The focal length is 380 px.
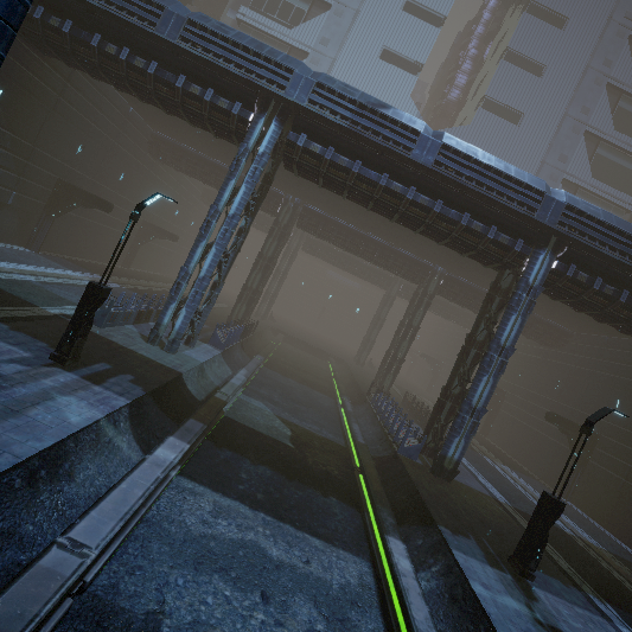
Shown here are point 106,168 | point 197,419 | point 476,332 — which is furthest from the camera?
point 106,168

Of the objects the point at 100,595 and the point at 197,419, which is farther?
the point at 197,419

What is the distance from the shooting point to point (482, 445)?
104ft

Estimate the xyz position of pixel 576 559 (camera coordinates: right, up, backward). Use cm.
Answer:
(1030, -956, -1516)

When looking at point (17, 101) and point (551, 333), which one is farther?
point (551, 333)

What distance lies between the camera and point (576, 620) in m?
10.4

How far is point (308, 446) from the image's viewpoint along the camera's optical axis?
16.9 m

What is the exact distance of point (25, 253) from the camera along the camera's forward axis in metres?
22.9

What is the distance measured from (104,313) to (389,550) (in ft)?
44.5

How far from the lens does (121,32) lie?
1594 centimetres

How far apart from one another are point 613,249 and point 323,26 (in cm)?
3994

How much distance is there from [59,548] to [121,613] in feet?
4.82

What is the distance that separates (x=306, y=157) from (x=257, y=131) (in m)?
2.37

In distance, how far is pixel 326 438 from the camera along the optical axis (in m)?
19.1

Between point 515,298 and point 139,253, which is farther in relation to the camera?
point 139,253

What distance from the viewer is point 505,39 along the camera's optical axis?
43.6 meters

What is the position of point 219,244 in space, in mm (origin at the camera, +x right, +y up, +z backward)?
(-4188, 3143, -16571)

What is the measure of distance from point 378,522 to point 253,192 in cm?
1395

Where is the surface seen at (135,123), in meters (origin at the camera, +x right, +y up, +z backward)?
(-13.72, 14.69, -28.64)

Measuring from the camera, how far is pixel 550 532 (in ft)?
55.4

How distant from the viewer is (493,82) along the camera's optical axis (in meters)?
41.0

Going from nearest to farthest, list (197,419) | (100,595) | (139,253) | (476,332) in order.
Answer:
1. (100,595)
2. (197,419)
3. (476,332)
4. (139,253)

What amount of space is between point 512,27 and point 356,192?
43.3 meters
